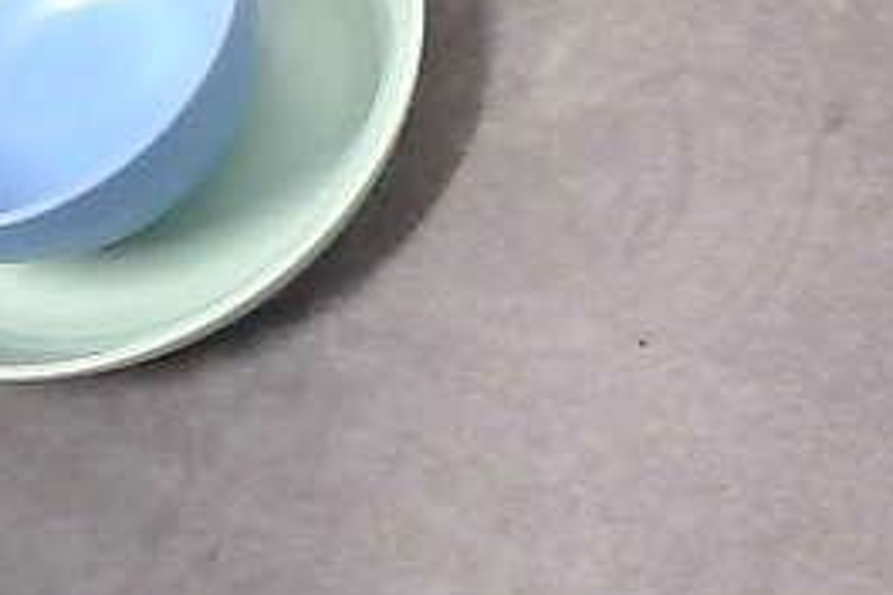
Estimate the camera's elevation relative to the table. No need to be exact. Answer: approx. 36 centimeters
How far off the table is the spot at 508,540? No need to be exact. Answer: approx. 0 centimeters
